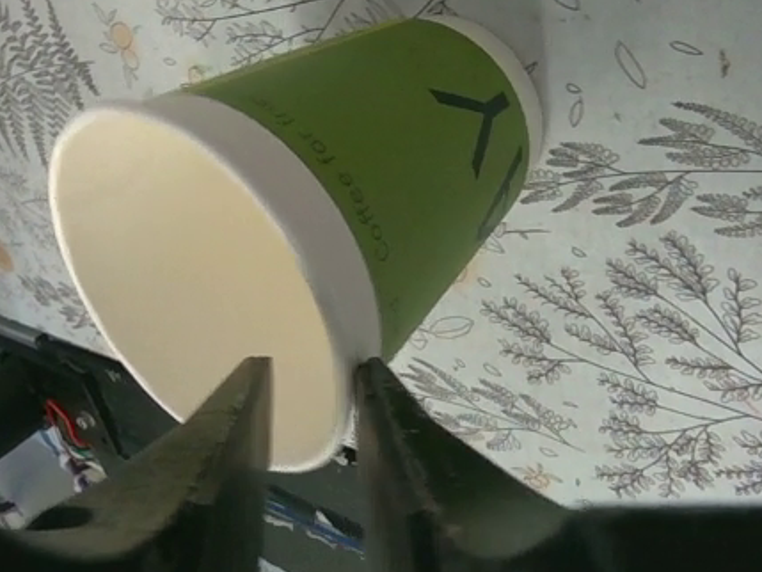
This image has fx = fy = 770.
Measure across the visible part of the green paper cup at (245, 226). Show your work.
Physical span ≈ 11.2 cm
Edge pixels: (137, 380), (389, 23)
Apparent span = √((389 - 137)² + (380 - 23)²) = 437 px
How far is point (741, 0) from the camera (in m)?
0.168
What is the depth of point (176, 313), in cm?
19.1
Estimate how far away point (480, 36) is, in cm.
20.5
